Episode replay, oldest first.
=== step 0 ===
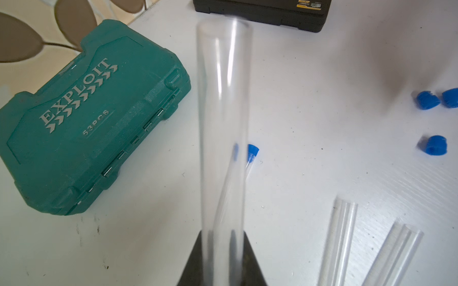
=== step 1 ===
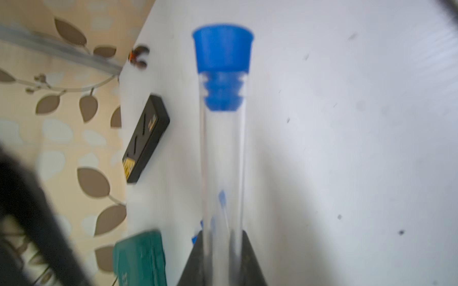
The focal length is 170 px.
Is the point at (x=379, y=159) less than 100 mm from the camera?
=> No.
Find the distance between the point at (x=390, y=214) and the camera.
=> 141 mm.
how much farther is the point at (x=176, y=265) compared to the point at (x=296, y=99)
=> 136 mm.
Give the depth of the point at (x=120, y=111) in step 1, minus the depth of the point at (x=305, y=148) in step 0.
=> 424 mm.
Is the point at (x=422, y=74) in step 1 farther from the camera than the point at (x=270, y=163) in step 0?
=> No.
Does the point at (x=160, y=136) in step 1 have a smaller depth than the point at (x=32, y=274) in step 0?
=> No.
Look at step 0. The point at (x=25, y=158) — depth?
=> 195 mm.
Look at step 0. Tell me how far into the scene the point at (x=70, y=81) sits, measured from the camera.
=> 232 mm.
